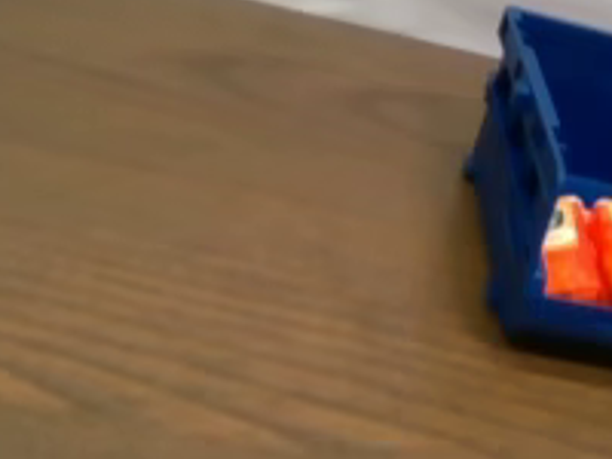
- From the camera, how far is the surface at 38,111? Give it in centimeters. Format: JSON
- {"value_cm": 45.8}
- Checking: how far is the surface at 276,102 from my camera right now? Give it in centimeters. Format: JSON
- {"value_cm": 51.4}
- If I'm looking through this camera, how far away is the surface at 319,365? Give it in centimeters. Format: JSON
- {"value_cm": 36.1}
